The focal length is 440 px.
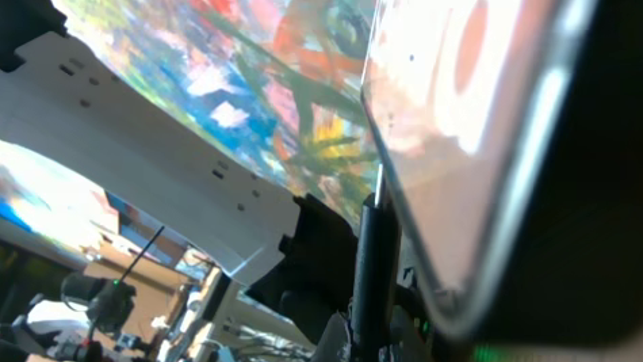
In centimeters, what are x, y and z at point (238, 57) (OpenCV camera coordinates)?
(-19.9, -30.1, 109.7)

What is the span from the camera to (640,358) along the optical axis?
0.687ft

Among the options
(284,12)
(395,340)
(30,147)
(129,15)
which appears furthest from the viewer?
(129,15)

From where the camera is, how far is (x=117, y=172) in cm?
27.6

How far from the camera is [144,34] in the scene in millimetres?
1161

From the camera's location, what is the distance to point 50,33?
0.891 feet

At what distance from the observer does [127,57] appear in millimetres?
1272

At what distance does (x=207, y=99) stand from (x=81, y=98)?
1.074m

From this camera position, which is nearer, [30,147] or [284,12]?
[30,147]

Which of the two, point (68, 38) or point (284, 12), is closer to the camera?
point (68, 38)

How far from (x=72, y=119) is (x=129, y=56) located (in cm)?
112.1

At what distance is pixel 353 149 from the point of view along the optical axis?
1.245m

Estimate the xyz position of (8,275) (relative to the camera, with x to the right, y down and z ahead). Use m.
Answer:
(-3.242, 0.990, 4.802)

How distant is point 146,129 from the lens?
28.1cm

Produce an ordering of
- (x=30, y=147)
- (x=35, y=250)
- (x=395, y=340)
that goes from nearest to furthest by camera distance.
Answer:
(x=395, y=340), (x=30, y=147), (x=35, y=250)

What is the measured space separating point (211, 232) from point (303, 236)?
0.062m

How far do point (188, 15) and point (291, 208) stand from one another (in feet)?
2.864

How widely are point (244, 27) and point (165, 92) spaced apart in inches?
18.19

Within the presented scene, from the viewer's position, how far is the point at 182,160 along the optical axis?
286 millimetres

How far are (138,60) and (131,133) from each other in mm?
1112

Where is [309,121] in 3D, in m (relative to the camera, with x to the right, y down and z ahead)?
(-0.030, -0.162, 1.212)

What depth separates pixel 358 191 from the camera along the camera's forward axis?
4.684ft

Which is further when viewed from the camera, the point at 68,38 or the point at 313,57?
the point at 313,57
